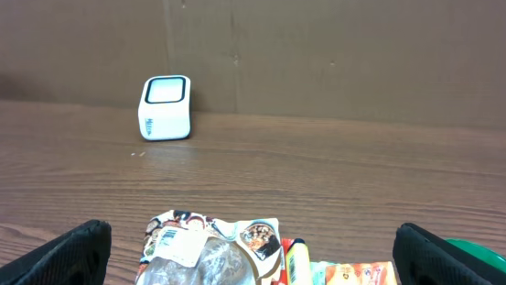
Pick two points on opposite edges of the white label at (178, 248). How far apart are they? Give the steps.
True size ≈ 3.2 cm
Opposite edges: (174, 261), (185, 230)
Size in pixels = sqrt((185 - 174)^2 + (261 - 230)^2) = 33 px
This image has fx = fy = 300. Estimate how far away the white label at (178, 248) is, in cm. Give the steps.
Depth = focal length * true size / size in pixels = 300 * 3.2 / 33 = 29.1 cm
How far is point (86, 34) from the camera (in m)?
0.66
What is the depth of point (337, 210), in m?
0.37
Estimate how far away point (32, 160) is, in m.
0.49
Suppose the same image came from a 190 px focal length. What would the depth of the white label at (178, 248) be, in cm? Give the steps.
Depth = focal length * true size / size in pixels = 190 * 3.2 / 33 = 18.4 cm
